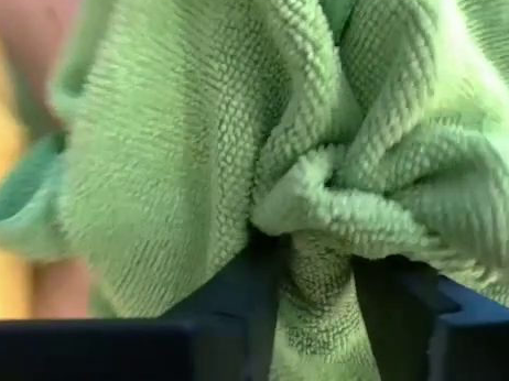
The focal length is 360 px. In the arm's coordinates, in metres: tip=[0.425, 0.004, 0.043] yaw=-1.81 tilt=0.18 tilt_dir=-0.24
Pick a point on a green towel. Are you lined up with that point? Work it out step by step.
Green towel: pixel (313, 209)
Spot straight below the gripper: (320, 244)
Gap right in the image ≈ -0.006 m
Gap up in the image ≈ 0.021 m
Image right, in the arm's axes = (cos(yaw), sin(yaw)) = (cos(-1.81), sin(-1.81)) = (-0.237, -0.972)
Image up, in the arm's axes = (-sin(yaw), cos(yaw)) = (0.972, -0.237)
Move = gap right × image right + gap up × image up = -0.006 × (-0.237, -0.972) + 0.021 × (0.972, -0.237) = (0.022, 0.001) m
New position = tip + move = (0.425, 0.004) + (0.022, 0.001) = (0.447, 0.005) m
Distance to move = √(0.022² + 0.001²) = 0.022 m
Lined up (within 0.02 m)? 0.022 ≥ 0.02, so no
